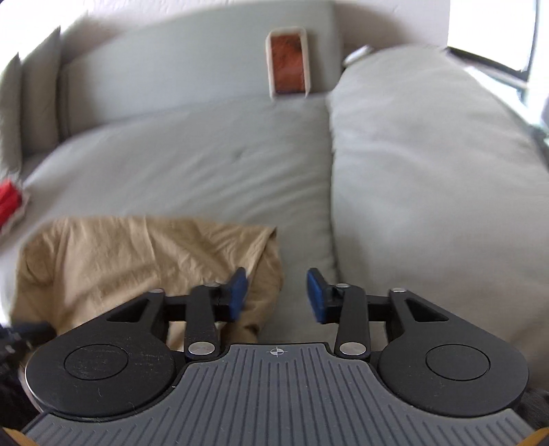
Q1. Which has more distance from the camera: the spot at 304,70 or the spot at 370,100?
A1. the spot at 304,70

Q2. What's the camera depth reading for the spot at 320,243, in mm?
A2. 223 mm

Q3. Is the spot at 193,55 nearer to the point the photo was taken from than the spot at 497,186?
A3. no

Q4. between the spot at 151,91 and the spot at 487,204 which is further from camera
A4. the spot at 151,91

